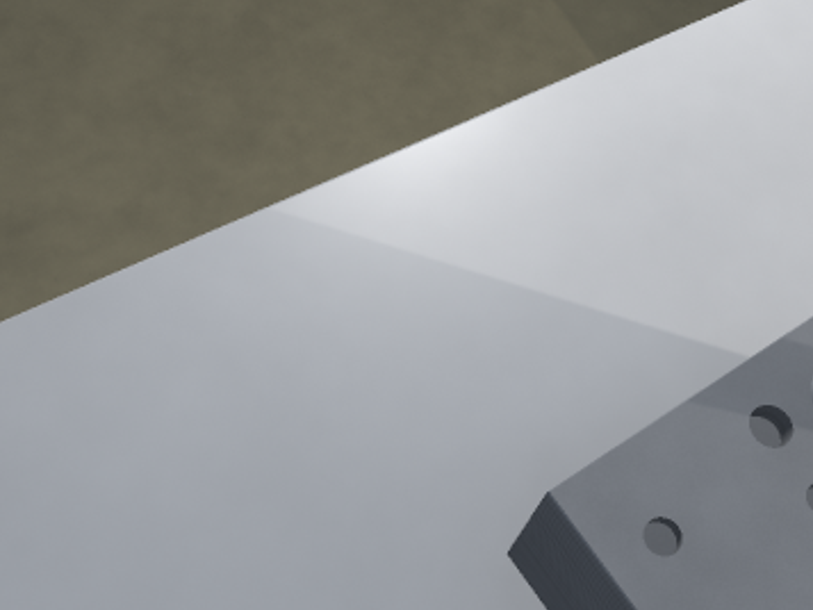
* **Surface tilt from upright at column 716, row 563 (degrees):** 90 deg
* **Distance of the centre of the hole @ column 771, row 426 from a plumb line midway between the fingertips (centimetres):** 14.2 centimeters
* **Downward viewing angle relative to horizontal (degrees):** 61 deg
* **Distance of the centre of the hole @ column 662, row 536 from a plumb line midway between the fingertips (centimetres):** 9.2 centimeters
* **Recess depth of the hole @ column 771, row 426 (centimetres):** 0.9 centimeters
